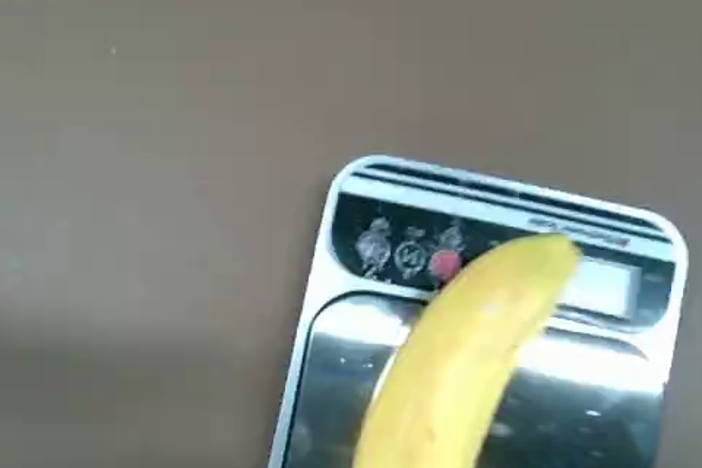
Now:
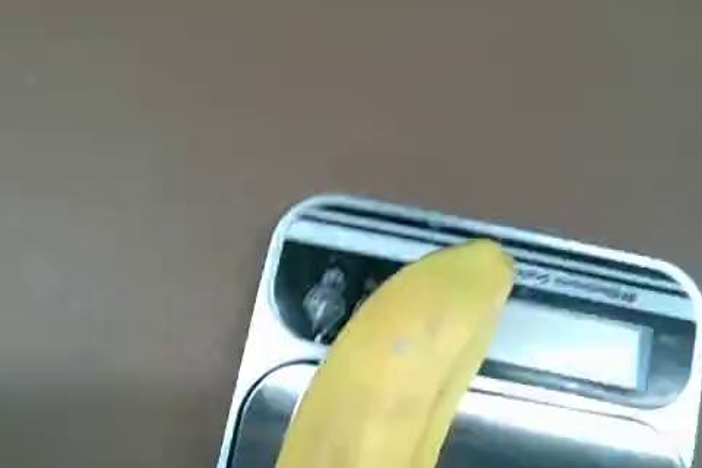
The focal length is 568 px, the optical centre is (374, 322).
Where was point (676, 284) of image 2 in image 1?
[662, 232]
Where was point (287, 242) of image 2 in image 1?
[341, 194]
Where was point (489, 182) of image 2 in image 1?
[508, 142]
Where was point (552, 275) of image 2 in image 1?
[559, 224]
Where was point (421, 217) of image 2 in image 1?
[453, 174]
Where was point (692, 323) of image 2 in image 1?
[672, 264]
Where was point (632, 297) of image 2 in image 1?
[625, 242]
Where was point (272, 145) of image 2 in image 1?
[322, 106]
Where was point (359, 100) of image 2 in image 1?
[396, 67]
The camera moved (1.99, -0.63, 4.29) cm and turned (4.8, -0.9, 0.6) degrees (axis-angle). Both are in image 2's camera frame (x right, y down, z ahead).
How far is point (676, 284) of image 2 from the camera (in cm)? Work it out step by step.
Match in image 1: (662, 232)
Lens distortion: small
With the camera's turn undone = (662, 232) rotated by (-4.8, 0.9, -0.6) degrees = (670, 277)
Shift in y = 277 - 284 = -7 px, too small to triangulate
Estimated depth ≈ 19.8 cm
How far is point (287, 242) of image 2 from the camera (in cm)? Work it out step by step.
Match in image 1: (341, 194)
Lens distortion: small
With the camera's turn undone = (341, 194) rotated by (-4.8, 0.9, -0.6) degrees = (349, 244)
Shift in x = 349 - 287 = 62 px
Pixels from centre = 349 - 374 = -25 px
Depth = (focal length · move right - pixels from centre · move ahead) / shift = (568 · 1.99 - (-25) · 4.29) / 62 = (1130.32 - (-107.25)) / 62 = 1237.57 / 62 = 20.0 cm
